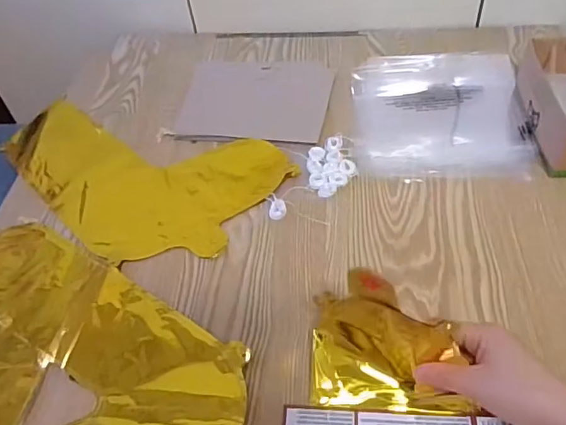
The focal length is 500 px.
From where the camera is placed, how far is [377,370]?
1.424 ft

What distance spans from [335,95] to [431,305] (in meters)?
0.344

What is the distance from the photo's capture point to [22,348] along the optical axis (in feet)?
1.580

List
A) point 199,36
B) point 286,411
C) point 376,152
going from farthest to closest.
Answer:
point 199,36 → point 376,152 → point 286,411

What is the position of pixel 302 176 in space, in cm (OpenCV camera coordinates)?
(2.3, -4.4, 60.2)

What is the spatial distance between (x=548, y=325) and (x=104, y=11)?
1114mm

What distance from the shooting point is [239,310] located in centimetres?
49.9

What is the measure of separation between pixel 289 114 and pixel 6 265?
394 millimetres

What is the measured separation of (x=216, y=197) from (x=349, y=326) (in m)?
0.235

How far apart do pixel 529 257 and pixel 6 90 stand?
3.412 ft

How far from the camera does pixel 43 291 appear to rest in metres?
0.525

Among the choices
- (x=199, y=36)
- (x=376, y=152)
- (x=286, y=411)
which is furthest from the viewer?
(x=199, y=36)

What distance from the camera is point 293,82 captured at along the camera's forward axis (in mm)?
736

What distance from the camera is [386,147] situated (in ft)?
2.096

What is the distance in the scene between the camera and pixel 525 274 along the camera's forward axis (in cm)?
49.8

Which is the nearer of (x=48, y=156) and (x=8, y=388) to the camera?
(x=8, y=388)

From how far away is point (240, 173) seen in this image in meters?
0.614

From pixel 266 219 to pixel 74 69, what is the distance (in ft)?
2.656

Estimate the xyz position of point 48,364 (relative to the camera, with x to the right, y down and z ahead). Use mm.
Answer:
(-219, 142, 470)

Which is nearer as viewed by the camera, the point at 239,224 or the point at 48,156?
the point at 239,224

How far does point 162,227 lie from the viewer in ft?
1.885

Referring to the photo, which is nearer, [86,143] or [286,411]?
[286,411]

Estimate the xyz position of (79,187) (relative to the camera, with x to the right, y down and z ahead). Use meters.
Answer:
(-0.256, -0.031, 0.630)
